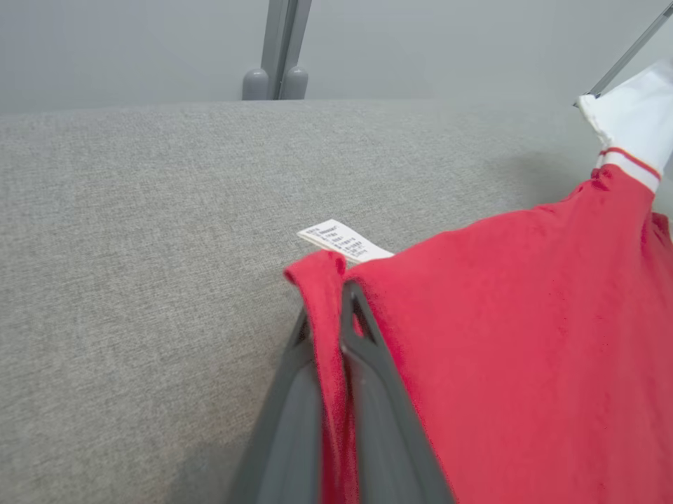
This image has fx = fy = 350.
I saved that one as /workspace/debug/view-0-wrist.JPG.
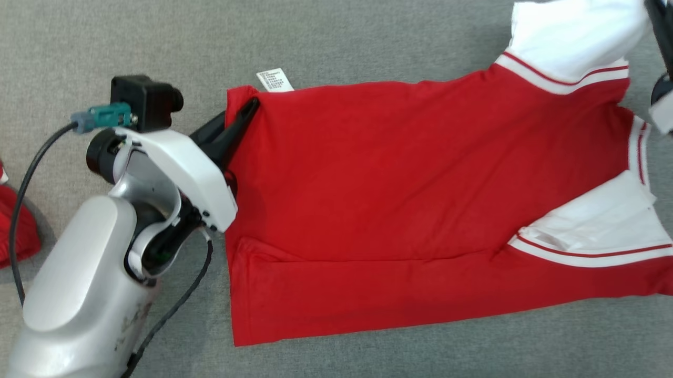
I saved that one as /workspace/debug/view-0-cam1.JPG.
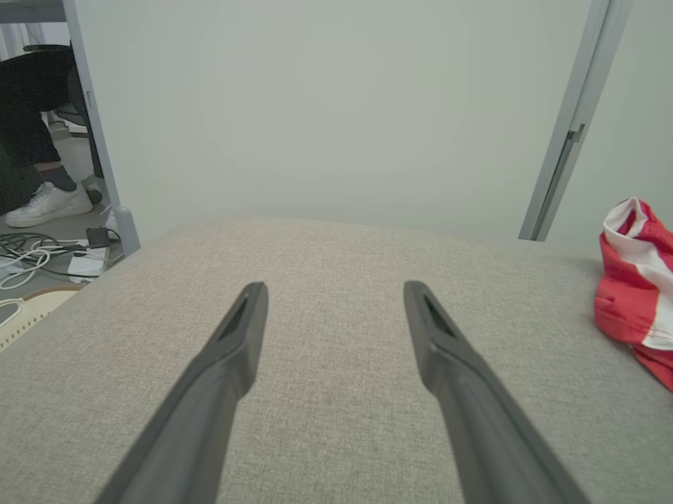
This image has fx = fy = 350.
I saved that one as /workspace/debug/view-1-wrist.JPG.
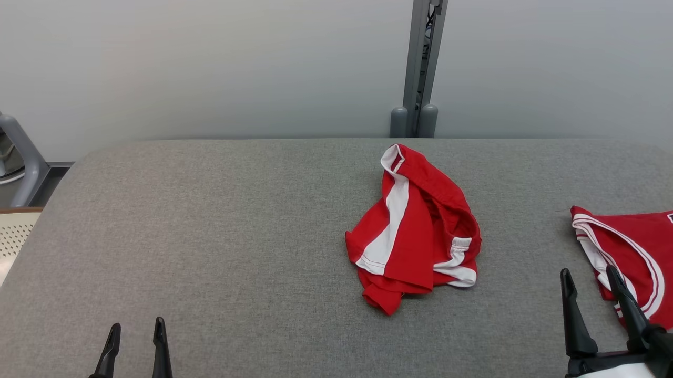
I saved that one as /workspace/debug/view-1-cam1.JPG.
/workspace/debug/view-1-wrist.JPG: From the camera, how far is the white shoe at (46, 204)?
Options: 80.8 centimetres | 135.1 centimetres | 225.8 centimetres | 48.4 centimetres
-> 135.1 centimetres
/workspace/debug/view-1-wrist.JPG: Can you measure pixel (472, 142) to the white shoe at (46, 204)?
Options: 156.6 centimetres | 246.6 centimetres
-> 156.6 centimetres
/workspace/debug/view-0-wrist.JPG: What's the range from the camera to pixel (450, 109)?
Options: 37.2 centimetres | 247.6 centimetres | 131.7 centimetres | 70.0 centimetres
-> 37.2 centimetres
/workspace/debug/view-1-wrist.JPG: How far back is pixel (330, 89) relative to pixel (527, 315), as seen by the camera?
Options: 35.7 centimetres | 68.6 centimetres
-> 35.7 centimetres
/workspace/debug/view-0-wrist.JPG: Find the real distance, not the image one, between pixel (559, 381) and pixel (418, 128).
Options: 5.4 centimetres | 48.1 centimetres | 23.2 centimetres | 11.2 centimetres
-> 23.2 centimetres
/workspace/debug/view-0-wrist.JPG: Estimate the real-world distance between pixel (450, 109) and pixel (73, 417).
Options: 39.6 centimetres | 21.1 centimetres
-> 39.6 centimetres
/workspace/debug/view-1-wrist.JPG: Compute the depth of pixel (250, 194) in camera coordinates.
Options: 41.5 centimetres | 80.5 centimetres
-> 80.5 centimetres
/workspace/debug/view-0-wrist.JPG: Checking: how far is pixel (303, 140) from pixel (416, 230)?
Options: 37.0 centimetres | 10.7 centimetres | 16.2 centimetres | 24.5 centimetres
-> 10.7 centimetres
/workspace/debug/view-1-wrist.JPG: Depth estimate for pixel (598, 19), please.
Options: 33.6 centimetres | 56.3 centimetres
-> 56.3 centimetres
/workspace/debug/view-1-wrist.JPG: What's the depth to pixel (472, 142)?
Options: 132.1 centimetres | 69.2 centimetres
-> 69.2 centimetres
